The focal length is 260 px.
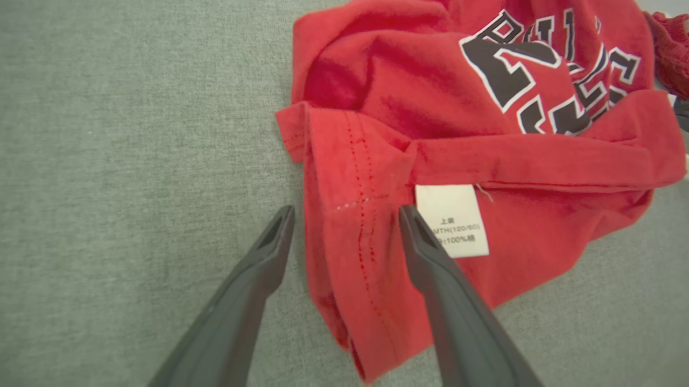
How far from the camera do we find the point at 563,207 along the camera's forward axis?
0.411 feet

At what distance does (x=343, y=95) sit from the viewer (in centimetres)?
10.5

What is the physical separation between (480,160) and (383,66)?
2.20 inches

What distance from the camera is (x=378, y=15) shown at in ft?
0.346

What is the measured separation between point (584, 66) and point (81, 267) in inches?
10.66

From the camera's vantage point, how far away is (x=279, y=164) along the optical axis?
0.112 m

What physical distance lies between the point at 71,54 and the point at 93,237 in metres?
0.086

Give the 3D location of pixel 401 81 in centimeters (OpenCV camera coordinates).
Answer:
(2.4, -4.1, 10.5)

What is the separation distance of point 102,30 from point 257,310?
14.7cm

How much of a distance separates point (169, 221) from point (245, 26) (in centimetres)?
10.7

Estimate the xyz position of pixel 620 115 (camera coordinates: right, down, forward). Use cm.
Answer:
(15.1, -3.8, 13.4)

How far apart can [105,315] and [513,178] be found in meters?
0.160

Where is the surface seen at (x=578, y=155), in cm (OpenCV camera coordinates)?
(11.1, -1.4, 12.0)

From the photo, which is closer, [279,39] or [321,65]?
[321,65]

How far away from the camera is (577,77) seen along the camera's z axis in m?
0.156

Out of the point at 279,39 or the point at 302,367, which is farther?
the point at 279,39

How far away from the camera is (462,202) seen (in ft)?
0.344

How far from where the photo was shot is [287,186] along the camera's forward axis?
10.9cm

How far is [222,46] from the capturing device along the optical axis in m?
0.129

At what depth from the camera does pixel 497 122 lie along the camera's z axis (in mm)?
116
